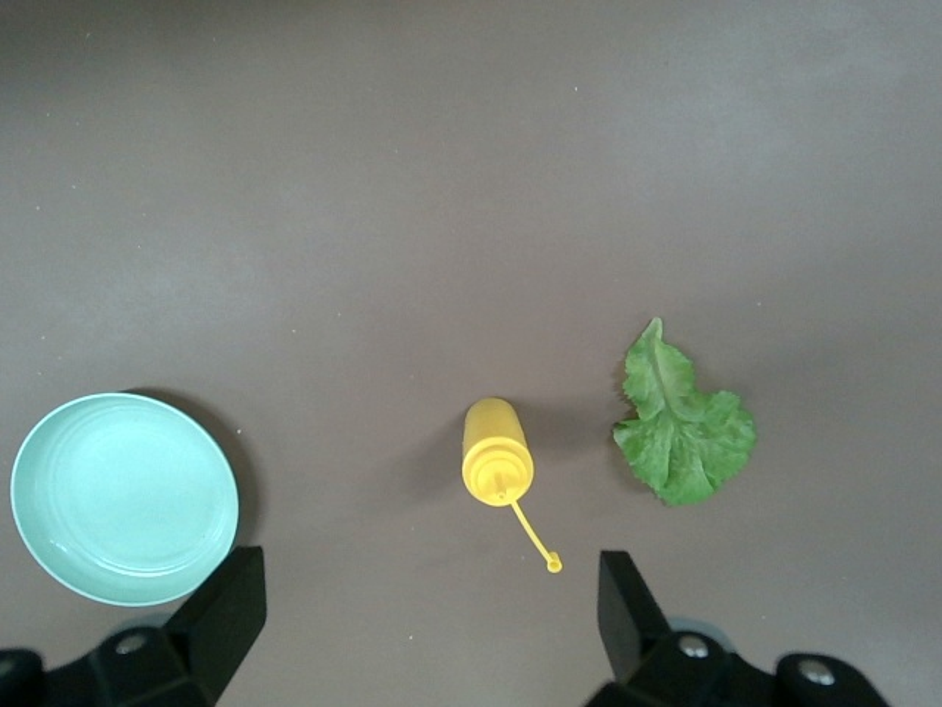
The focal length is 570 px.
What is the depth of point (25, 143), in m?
0.478
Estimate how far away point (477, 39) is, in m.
0.468
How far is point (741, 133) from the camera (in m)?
0.481
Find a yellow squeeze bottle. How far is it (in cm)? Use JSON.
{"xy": [498, 463], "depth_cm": 36.7}
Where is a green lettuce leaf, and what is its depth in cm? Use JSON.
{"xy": [688, 442], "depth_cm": 51.3}
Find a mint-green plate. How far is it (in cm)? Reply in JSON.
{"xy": [125, 500], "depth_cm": 51.9}
